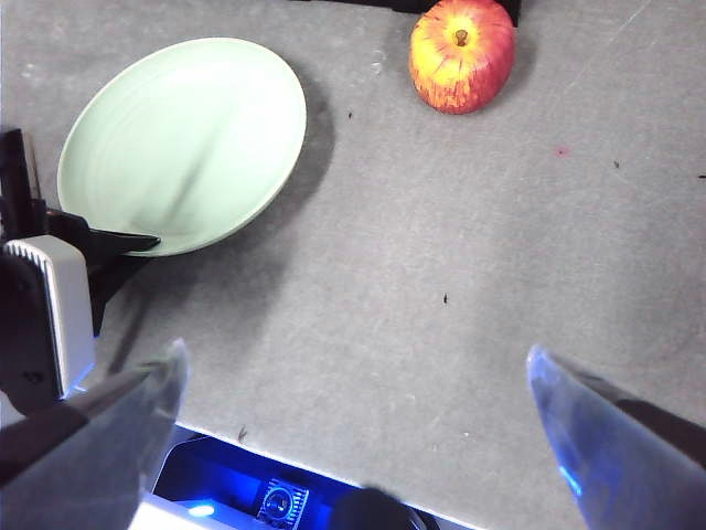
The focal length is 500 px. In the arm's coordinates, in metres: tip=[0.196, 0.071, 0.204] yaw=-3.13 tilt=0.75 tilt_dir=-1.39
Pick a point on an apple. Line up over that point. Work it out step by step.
Apple: pixel (460, 54)
Spot straight below the gripper: (406, 414)
Gap right in the image ≈ 0.044 m
Gap up in the image ≈ 0.213 m
Image right, in the arm's axes = (cos(yaw), sin(yaw)) = (cos(-3.13), sin(-3.13)) = (-1.000, -0.012)
Image up, in the arm's axes = (-sin(yaw), cos(yaw)) = (0.012, -1.000)
Move = gap right · image right + gap up · image up = 0.044 · (-1.000, -0.012) + 0.213 · (0.012, -1.000) = (-0.041, -0.214) m
New position = tip + move = (0.196, 0.071) + (-0.041, -0.214) = (0.155, -0.143) m
Distance to move = √((-0.041)² + (-0.214)²) = 0.218 m
Already lined up (within 0.02 m)? 0.218 ≥ 0.02, so no
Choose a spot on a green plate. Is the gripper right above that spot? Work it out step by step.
Green plate: pixel (181, 139)
Spot straight below the gripper: (406, 414)
Gap right in the image ≈ -0.180 m
Gap up in the image ≈ 0.218 m
Image right, in the arm's axes = (cos(yaw), sin(yaw)) = (cos(-3.13), sin(-3.13)) = (-1.000, -0.012)
Image up, in the arm's axes = (-sin(yaw), cos(yaw)) = (0.012, -1.000)
Move = gap right · image right + gap up · image up = -0.180 · (-1.000, -0.012) + 0.218 · (0.012, -1.000) = (0.183, -0.216) m
New position = tip + move = (0.196, 0.071) + (0.183, -0.216) = (0.379, -0.145) m
Distance to move = √(0.183² + (-0.216)²) = 0.283 m
Lined up (within 0.02 m)? 0.283 ≥ 0.02, so no
